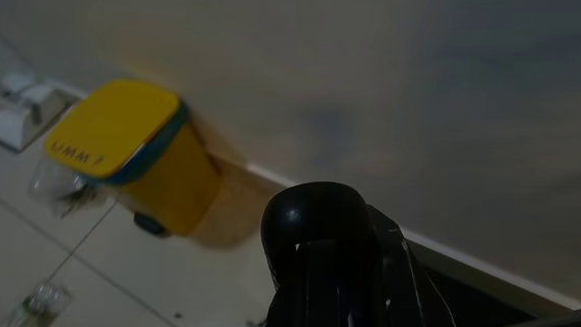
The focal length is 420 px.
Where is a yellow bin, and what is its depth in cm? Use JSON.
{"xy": [177, 184], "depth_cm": 81.6}
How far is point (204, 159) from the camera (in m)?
0.868
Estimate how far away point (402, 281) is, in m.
0.074
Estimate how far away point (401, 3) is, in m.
0.358
